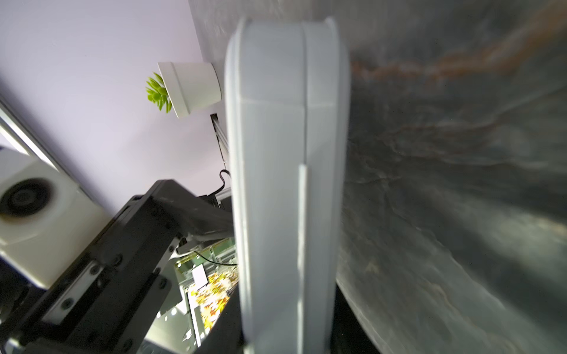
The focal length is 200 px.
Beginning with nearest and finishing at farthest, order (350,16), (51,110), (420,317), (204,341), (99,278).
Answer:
(204,341) → (350,16) → (420,317) → (99,278) → (51,110)

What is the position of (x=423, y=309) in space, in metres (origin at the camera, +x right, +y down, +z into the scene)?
(0.072, 0.066, 0.103)

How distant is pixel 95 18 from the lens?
0.38 metres

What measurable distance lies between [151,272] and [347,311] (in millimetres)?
175

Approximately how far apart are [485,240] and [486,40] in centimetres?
5.9

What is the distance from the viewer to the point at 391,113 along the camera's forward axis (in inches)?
3.23

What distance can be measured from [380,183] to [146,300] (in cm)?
19.7

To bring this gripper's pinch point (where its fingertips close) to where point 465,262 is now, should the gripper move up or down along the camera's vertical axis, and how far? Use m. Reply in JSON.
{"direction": "up", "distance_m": 0.018}

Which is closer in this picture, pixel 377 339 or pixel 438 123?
pixel 438 123

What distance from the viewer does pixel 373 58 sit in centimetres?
8.0

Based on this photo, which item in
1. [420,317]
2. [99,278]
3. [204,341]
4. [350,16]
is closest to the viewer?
[204,341]

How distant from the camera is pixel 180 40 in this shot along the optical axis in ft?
1.49

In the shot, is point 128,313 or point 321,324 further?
point 128,313

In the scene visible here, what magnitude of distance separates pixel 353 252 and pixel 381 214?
0.05 m

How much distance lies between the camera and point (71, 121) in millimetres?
459

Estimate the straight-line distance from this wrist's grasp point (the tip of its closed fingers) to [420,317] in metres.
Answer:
0.08

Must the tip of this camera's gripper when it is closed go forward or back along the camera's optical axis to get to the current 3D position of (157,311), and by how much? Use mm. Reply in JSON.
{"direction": "forward", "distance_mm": 73}

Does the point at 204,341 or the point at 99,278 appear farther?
the point at 99,278

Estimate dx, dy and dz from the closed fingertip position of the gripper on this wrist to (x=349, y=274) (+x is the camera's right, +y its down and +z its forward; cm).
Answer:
(5.2, 2.6, 6.4)

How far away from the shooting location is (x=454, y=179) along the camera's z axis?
0.228ft

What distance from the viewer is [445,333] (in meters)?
0.10

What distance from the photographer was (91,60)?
1.361 ft

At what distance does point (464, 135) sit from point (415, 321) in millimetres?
103

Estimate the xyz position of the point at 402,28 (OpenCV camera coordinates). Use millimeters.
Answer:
(40, -46, 68)

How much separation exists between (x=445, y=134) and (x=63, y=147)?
721 mm

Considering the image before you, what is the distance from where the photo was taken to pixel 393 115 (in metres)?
0.08

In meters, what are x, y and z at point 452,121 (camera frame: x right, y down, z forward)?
(0.055, -0.015, 0.065)
